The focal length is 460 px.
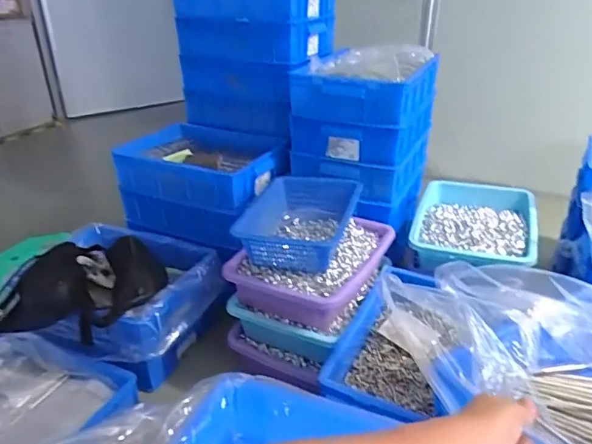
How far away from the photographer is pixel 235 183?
1.15 meters

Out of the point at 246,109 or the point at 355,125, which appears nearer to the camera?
the point at 355,125

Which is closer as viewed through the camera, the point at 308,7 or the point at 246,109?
the point at 308,7

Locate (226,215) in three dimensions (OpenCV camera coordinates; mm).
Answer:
(-182, -18, 1216)

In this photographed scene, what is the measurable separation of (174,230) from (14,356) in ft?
1.58

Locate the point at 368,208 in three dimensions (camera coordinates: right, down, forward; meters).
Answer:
(0.182, -0.034, 1.164)

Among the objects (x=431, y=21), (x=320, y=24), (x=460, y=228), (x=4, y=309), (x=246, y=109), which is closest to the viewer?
(x=4, y=309)

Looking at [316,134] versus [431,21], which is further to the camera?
[431,21]

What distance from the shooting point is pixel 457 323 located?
2.583 feet

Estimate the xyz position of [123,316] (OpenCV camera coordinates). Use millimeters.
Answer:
(-364, 200, 978)

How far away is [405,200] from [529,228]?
0.34 m

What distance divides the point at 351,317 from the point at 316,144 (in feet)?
1.45

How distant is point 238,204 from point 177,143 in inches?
15.23

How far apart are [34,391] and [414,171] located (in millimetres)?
1098

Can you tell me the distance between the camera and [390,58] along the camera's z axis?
108.1cm

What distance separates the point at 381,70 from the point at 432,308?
583mm

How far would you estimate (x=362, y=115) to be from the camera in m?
1.07

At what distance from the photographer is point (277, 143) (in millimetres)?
1336

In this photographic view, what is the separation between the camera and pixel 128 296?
103.9 cm

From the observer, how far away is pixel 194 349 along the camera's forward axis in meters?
1.20

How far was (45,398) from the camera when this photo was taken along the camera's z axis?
1016mm

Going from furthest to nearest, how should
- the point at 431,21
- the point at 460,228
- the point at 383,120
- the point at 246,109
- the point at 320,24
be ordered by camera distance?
the point at 431,21 → the point at 246,109 → the point at 320,24 → the point at 460,228 → the point at 383,120

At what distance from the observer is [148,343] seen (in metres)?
0.99
